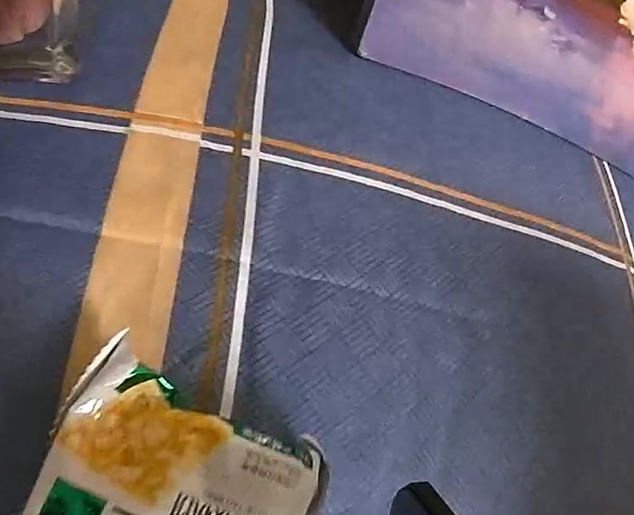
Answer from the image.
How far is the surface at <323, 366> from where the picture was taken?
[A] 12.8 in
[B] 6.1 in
[B] 6.1 in

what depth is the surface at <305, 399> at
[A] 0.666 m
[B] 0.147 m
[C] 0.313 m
[B] 0.147 m

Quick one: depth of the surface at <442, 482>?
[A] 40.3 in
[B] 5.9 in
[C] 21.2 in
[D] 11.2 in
[B] 5.9 in

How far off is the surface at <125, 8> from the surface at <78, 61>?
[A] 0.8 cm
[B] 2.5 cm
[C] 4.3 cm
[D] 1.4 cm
[C] 4.3 cm

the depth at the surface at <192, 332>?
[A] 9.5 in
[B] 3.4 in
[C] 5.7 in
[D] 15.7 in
[C] 5.7 in

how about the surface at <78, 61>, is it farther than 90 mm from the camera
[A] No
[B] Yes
[B] Yes

